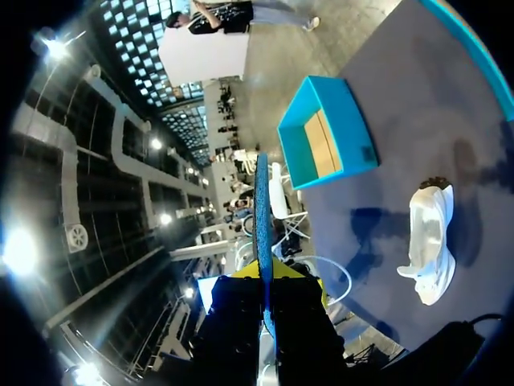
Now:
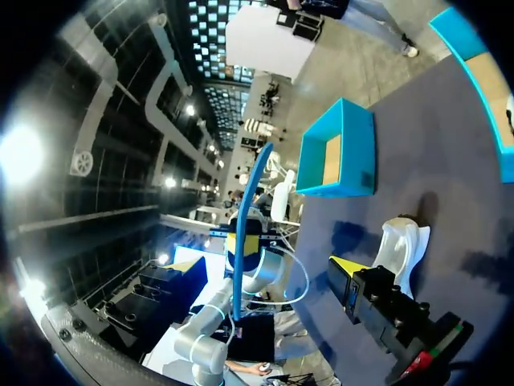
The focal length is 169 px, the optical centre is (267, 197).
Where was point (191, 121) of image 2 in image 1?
[162, 154]
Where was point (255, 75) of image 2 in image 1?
[204, 86]
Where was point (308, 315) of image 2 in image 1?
[353, 301]
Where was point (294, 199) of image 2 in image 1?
[288, 188]
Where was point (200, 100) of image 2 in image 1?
[161, 130]
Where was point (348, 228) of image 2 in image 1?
[362, 207]
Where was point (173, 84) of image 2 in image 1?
[131, 126]
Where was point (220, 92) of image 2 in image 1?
[177, 116]
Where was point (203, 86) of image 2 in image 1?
[159, 116]
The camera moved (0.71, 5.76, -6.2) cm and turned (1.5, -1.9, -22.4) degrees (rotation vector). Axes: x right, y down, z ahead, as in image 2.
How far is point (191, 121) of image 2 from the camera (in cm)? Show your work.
Same point in image 1: (162, 154)
Lens distortion: too large to triangulate
Estimated depth ≈ 640.7 cm
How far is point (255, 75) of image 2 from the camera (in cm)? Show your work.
Same point in image 1: (204, 86)
Lens distortion: too large to triangulate
Estimated depth ≈ 571.0 cm
